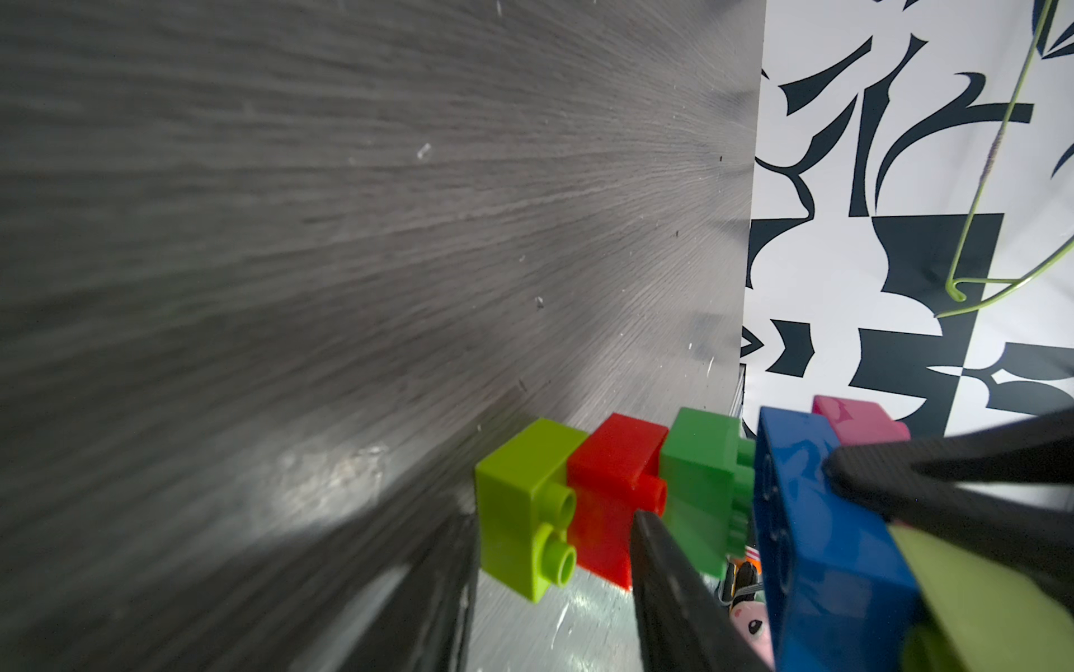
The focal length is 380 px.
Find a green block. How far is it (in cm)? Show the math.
Position in the image: (527, 502)
Edge pixels: (477, 505), (573, 513)
Apparent size = √((573 − 477)² + (513 − 505)²) = 96 px
Real size ≈ 2.4 cm
Depth = focal length × real size / apparent size = 380 × 2.4 / 96 = 9.5 cm
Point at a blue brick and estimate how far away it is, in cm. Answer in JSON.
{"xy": [841, 586], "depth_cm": 7.0}
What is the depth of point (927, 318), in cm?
55.3
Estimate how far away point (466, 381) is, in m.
0.092
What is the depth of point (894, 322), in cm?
57.4
